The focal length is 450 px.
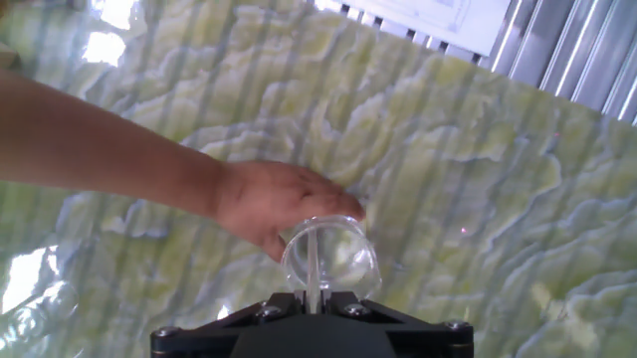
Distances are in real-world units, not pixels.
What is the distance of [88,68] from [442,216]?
1.495 ft

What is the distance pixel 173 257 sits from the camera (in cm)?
56.1

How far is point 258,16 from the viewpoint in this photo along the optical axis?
517 mm

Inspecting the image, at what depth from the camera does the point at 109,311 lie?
1.883 ft

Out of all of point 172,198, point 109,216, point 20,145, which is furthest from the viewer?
point 109,216

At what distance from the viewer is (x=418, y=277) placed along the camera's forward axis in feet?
1.834

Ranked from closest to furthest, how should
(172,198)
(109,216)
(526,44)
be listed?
(172,198)
(526,44)
(109,216)

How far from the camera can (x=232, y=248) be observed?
558mm

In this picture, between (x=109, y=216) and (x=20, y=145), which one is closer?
(x=20, y=145)

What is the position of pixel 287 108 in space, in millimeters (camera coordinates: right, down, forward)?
(-41, -78, 532)

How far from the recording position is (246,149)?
0.540 metres

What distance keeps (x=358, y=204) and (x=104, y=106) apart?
322mm

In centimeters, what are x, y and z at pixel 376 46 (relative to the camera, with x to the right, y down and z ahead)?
(6.4, -14.9, 52.0)

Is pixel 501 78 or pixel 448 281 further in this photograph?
pixel 448 281

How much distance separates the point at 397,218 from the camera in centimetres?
54.8

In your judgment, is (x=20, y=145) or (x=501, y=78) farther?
(x=501, y=78)

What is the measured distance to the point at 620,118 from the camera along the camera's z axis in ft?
1.733

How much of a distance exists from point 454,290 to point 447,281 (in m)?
0.015

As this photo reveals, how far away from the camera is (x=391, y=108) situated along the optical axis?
1.737 feet

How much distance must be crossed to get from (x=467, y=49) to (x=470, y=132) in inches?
3.78

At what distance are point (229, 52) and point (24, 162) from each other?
0.263 m

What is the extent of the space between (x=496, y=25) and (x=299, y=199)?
0.303m

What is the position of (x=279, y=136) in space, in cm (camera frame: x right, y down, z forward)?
(-5.0, -4.6, 53.7)
